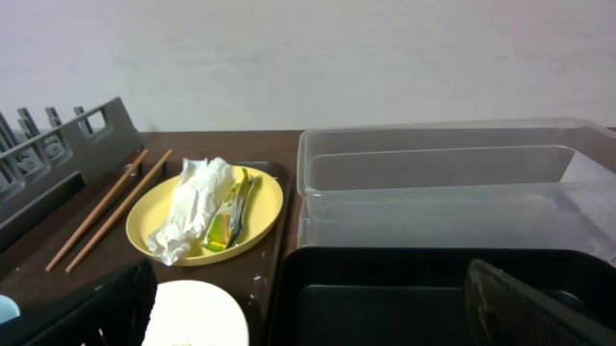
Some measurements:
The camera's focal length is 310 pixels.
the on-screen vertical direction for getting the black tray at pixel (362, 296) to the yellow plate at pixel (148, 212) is up
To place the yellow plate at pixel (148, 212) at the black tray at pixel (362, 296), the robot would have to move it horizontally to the right in the image.
